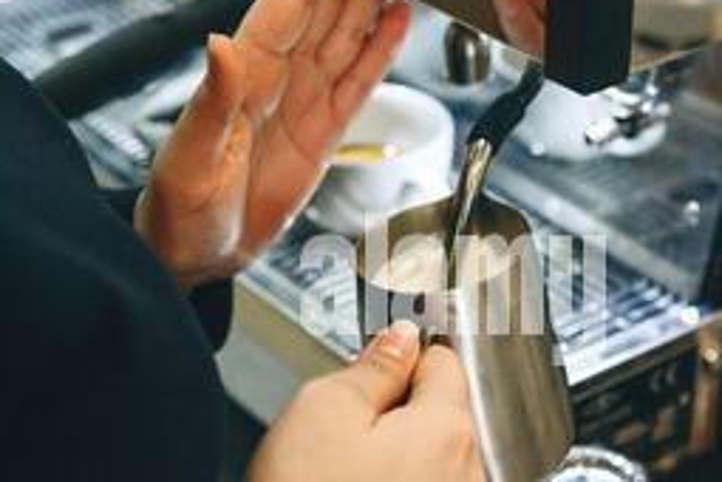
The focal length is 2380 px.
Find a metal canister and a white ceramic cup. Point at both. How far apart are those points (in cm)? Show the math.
Metal canister: pixel (482, 333), depth ≈ 85.0 cm
White ceramic cup: pixel (394, 171), depth ≈ 109.3 cm
Offset across the image ≈ 8.2 cm
Depth offset = 109.3 - 85.0 = 24.3 cm
Total distance = √(offset across the image² + depth offset²) = √(8.2² + 24.3²) = 25.6 cm
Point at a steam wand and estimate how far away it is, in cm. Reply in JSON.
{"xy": [485, 154], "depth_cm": 85.4}
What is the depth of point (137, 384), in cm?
75.9
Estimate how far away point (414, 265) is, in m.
0.888
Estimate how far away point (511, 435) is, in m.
0.866
